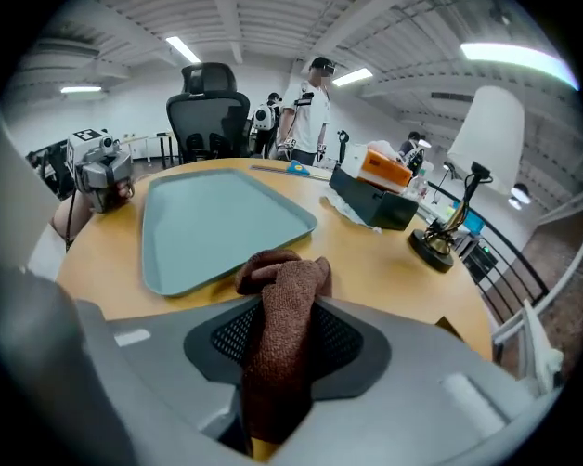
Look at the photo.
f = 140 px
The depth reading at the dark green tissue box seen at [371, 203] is twenty-seven centimetres.
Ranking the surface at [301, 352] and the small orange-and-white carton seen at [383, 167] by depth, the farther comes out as the small orange-and-white carton seen at [383, 167].
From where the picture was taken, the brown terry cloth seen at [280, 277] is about ten centimetres away.
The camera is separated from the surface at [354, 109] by three hundred ten centimetres.
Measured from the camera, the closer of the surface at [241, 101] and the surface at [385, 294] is the surface at [385, 294].
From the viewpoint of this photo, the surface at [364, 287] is sixteen centimetres away.
